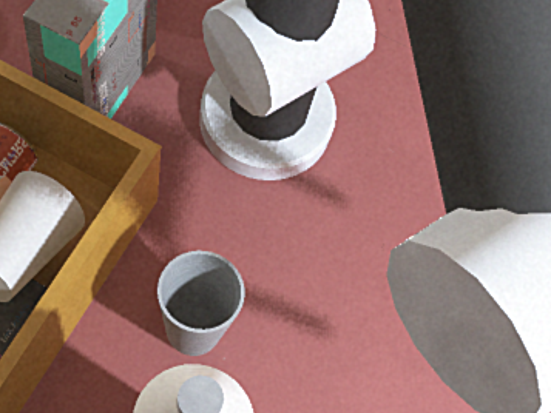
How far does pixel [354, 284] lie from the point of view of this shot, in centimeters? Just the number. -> 100.8
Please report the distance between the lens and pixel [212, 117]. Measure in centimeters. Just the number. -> 102.6
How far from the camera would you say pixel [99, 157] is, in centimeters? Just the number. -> 96.5
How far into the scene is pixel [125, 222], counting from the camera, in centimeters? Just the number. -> 92.9
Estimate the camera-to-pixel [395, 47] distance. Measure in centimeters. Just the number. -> 113.5
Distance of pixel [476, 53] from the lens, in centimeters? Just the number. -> 47.6
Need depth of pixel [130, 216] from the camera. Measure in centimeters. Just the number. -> 93.5
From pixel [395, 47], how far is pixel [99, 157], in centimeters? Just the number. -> 37.7
